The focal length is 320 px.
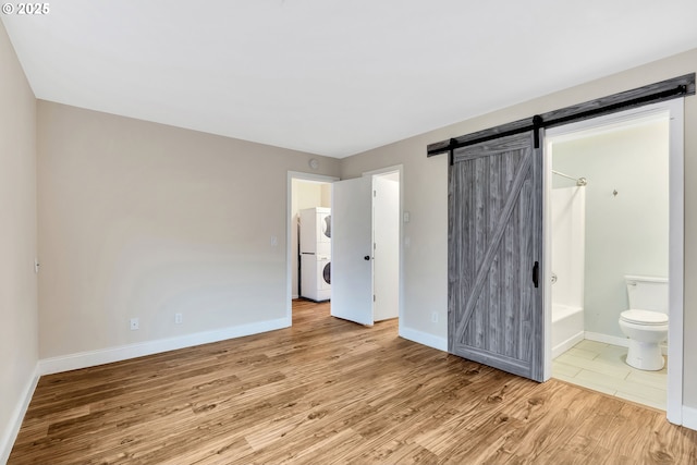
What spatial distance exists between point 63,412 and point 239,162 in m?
2.80

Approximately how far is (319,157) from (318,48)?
2.72m

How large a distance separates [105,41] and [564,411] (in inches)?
154

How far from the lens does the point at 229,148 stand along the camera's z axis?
3.89m

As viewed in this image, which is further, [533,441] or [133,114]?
[133,114]

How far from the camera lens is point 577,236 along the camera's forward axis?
3881mm

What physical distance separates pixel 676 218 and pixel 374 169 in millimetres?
3025

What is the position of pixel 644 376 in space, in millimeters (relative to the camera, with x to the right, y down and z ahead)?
(2651, 1289, 2871)

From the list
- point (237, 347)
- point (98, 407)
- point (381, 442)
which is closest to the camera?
point (381, 442)

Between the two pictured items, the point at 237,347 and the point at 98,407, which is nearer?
the point at 98,407

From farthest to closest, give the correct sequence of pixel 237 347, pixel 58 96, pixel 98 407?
pixel 237 347 → pixel 58 96 → pixel 98 407

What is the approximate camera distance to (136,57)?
2.14 meters

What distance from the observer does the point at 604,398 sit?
8.09 ft

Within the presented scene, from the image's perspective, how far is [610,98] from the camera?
2.35 m

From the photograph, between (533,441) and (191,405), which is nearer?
(533,441)

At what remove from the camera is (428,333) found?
3.65 meters

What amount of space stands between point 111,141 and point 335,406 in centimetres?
322

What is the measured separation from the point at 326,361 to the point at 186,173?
2.53 m

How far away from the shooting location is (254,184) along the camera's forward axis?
4.07 meters

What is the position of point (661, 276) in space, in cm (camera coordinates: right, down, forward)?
(327, 45, 334)

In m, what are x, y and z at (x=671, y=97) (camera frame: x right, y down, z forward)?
(2.11, -0.88, 2.09)

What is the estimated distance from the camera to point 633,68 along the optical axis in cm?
226

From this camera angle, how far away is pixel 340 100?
285 centimetres
